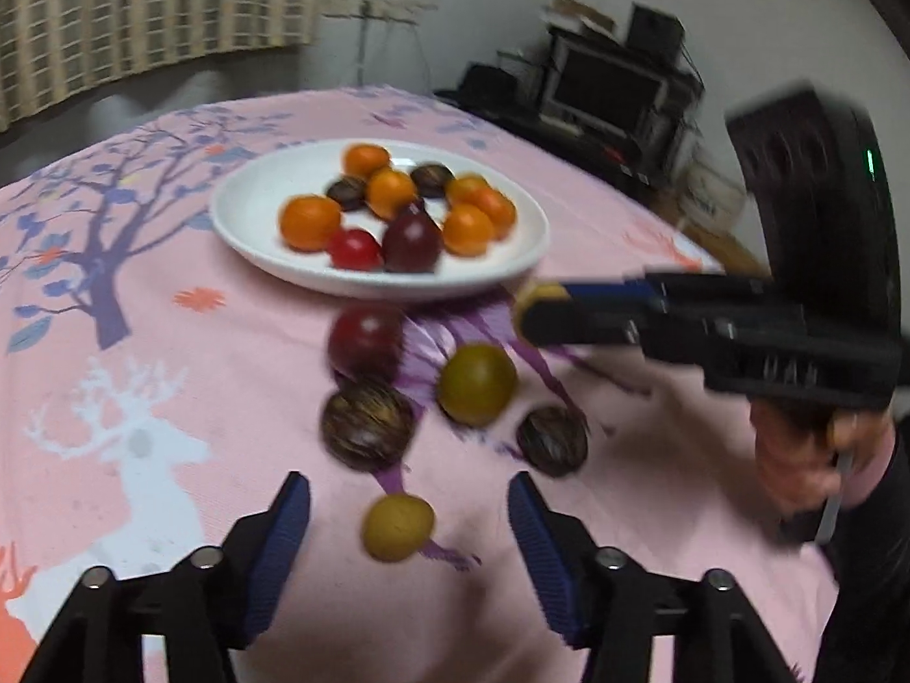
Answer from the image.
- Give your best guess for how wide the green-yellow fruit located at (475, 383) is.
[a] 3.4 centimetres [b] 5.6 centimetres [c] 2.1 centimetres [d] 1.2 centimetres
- [a] 3.4 centimetres
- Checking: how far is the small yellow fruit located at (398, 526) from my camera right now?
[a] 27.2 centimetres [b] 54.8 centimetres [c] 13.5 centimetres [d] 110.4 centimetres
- [c] 13.5 centimetres
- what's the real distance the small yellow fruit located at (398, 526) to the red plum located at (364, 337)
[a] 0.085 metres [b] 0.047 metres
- [a] 0.085 metres
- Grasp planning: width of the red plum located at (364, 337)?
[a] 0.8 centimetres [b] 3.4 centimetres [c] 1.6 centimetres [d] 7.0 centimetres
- [b] 3.4 centimetres
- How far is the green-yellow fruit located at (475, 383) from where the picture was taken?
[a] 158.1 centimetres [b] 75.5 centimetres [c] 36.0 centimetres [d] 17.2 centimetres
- [d] 17.2 centimetres
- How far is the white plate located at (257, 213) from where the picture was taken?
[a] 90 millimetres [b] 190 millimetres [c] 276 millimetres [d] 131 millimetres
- [c] 276 millimetres
